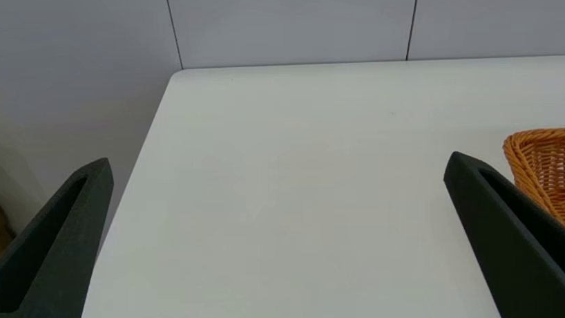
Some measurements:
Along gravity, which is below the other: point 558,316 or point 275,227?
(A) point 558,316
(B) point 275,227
B
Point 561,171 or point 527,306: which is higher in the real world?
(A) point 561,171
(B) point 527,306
B
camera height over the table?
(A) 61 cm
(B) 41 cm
B
